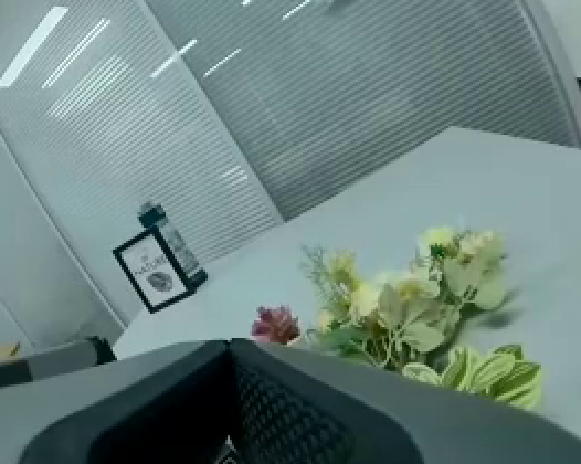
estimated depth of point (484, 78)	37 inches
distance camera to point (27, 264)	65 inches
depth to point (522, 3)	32 inches
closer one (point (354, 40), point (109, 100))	point (354, 40)
